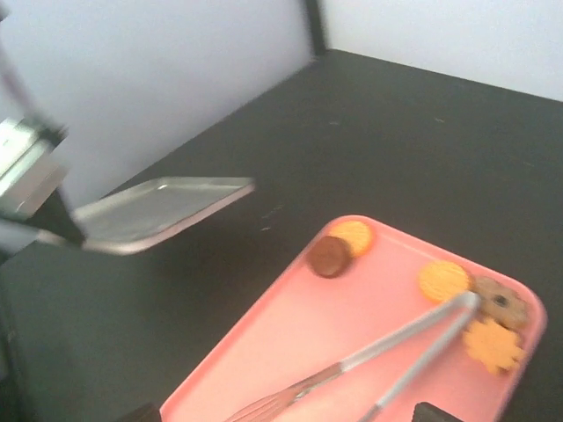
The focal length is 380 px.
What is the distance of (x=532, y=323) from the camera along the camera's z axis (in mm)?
311

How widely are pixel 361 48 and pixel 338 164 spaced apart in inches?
14.36

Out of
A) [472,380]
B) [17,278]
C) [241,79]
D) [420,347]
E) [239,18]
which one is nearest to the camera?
[472,380]

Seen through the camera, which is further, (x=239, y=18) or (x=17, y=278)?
(x=239, y=18)

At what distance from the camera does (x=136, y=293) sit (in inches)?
17.83

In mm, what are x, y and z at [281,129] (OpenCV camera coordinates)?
(1, -133, 625)

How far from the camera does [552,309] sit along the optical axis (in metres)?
0.32

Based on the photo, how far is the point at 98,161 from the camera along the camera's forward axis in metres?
0.66

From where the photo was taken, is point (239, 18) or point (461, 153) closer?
point (461, 153)

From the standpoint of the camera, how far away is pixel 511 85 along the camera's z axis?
0.57 m

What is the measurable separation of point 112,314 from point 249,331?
0.17 metres

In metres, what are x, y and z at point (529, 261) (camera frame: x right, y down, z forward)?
(0.235, 0.048, 0.360)

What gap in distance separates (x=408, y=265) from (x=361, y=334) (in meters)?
0.09

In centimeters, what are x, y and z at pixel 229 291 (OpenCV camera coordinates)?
(-5.8, 8.9, 42.2)

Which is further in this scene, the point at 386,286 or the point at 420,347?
the point at 386,286

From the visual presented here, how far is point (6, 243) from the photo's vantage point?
617 mm

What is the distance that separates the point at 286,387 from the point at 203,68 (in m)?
0.58

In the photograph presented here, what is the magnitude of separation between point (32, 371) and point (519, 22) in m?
0.74

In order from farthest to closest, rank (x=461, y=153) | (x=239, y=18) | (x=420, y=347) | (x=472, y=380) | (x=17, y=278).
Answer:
(x=239, y=18) → (x=17, y=278) → (x=461, y=153) → (x=420, y=347) → (x=472, y=380)

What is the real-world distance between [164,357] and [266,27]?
0.63m

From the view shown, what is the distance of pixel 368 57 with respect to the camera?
0.73m

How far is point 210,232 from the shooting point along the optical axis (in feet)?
1.63

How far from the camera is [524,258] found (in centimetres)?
36.3
